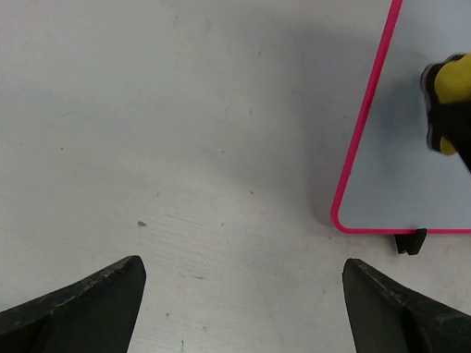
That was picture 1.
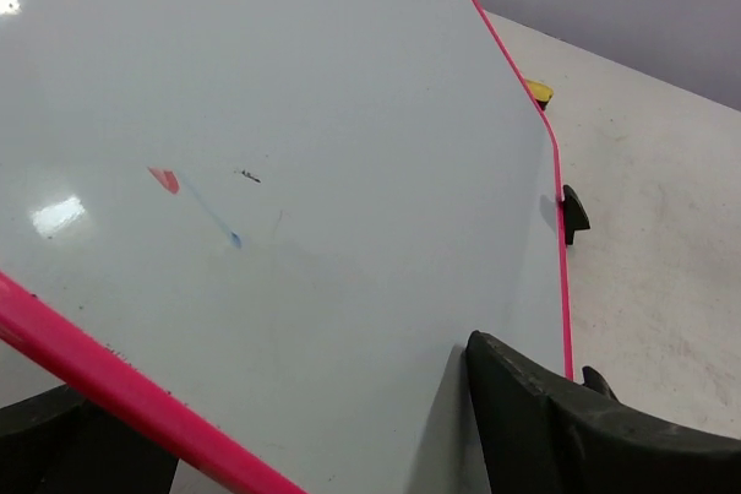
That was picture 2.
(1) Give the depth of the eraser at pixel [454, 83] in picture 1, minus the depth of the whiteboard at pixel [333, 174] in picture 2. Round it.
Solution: 13 centimeters.
